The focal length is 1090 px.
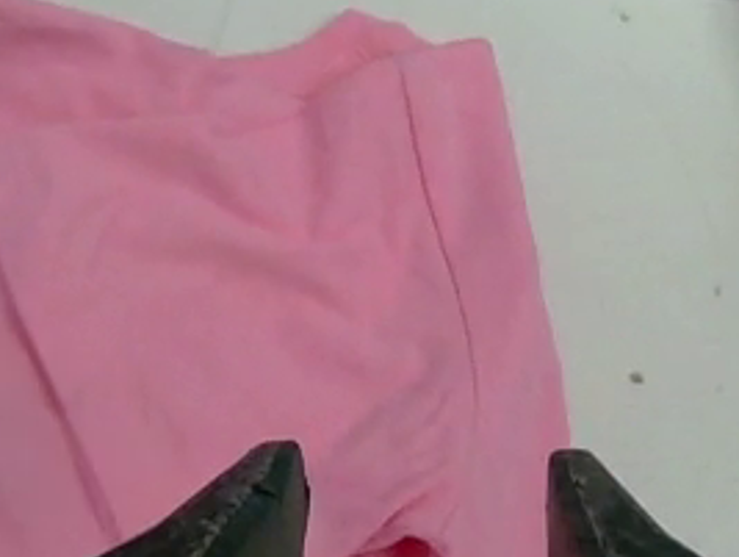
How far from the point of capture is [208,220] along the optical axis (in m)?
0.415

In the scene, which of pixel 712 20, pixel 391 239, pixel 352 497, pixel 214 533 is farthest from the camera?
pixel 712 20

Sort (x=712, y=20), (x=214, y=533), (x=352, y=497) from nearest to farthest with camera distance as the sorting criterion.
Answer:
(x=214, y=533), (x=352, y=497), (x=712, y=20)

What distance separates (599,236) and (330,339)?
0.145 metres

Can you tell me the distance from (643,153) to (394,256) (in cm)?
15.4

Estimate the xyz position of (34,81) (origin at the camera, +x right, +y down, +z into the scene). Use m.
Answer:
(-0.122, -0.071, 0.413)

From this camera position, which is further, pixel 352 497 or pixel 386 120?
pixel 386 120

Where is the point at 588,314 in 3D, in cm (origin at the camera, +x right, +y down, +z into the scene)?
(9.4, 1.6, 46.2)

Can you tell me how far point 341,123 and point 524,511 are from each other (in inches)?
6.87

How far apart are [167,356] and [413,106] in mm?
162

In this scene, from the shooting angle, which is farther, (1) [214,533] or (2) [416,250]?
(2) [416,250]

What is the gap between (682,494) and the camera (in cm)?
43.9

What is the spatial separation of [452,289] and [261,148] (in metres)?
0.094

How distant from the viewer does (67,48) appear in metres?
0.424

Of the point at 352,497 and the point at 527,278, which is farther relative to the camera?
the point at 527,278

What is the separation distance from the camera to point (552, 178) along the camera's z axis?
0.489m

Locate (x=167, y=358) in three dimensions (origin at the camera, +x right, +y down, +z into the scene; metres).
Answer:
(-0.070, 0.028, 0.384)

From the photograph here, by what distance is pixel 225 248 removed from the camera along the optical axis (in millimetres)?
412

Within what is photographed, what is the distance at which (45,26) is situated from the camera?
0.422 meters

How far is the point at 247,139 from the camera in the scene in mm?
437

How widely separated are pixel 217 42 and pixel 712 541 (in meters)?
0.288

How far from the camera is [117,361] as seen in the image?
0.378 meters

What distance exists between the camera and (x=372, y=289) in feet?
1.403
